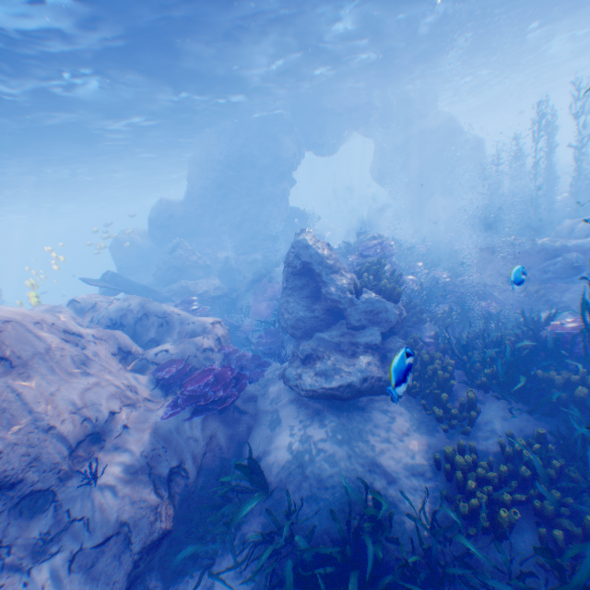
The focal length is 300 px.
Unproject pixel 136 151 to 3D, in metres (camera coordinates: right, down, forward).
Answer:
(-13.42, -12.16, 25.03)

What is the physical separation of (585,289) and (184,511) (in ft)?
47.3

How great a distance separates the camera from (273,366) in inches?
404

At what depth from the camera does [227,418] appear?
759 centimetres

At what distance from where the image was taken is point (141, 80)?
14000 mm

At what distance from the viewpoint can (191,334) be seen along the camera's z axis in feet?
34.6

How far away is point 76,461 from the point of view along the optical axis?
5.93m

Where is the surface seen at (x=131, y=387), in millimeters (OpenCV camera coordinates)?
(-4307, 2439, 7766)

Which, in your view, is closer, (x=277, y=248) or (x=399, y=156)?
(x=277, y=248)

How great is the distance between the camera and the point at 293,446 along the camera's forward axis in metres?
6.49

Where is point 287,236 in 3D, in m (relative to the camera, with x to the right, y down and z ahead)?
(-0.72, -5.35, 26.94)

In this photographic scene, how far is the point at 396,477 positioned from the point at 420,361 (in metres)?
3.08

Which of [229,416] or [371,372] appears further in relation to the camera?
[229,416]

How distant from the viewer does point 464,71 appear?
24531mm

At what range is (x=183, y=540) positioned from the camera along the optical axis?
20.1 ft

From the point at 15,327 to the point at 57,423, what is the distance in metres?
2.54

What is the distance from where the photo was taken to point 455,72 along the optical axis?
79.5ft

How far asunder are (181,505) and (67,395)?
3.45 m

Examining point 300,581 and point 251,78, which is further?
point 251,78

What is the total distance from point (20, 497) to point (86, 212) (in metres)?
64.0

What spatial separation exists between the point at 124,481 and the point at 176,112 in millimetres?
20549

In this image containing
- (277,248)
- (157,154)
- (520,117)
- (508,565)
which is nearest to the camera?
(508,565)

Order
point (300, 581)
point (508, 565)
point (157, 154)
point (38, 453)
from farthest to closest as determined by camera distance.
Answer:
1. point (157, 154)
2. point (38, 453)
3. point (300, 581)
4. point (508, 565)
